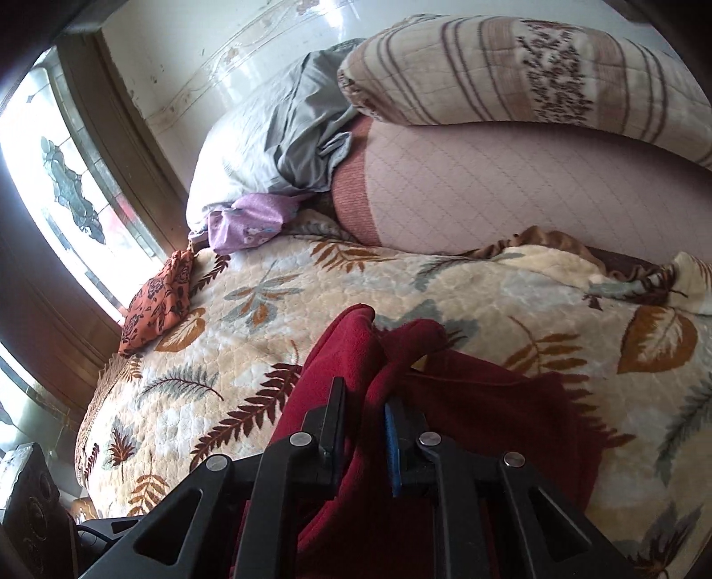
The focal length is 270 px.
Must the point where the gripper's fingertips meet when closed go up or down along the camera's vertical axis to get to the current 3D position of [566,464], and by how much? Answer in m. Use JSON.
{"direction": "down", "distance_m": 0.072}

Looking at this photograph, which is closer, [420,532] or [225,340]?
[420,532]

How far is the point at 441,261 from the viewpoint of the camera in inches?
14.57

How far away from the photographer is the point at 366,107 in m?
0.283

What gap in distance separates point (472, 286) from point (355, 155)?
277 millimetres

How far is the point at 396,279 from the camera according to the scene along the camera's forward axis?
0.375 metres

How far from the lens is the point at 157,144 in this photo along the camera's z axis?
0.727 m

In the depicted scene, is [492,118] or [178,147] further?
[178,147]

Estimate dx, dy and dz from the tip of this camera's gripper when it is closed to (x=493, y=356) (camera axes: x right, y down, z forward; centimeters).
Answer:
(13.7, 0.4, 12.6)

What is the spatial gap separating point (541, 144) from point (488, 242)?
0.167 m

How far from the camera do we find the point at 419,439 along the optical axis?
78mm

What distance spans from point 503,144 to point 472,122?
0.170ft

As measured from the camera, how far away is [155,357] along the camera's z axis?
18.02 inches

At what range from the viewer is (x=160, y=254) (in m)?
0.901

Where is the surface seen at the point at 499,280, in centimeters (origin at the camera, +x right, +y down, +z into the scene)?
(17.7, -4.5, 30.9)

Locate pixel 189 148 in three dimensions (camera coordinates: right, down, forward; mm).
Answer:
(-690, -689, 807)

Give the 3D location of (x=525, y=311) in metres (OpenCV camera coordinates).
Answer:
(0.188, -0.006, 0.269)

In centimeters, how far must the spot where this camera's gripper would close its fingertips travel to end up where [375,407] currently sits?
3.0

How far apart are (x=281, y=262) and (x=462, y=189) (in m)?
0.326

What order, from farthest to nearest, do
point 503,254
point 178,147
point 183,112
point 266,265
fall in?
point 178,147 → point 183,112 → point 266,265 → point 503,254

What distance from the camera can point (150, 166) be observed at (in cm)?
74.0

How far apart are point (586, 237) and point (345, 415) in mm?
373

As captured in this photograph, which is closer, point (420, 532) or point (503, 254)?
point (420, 532)

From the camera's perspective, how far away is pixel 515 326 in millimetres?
263

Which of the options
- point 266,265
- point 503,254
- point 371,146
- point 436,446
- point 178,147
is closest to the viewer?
point 436,446

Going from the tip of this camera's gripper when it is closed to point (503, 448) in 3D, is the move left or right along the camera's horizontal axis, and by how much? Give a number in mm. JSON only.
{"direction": "right", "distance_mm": 105}

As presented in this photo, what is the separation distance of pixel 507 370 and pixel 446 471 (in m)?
0.197
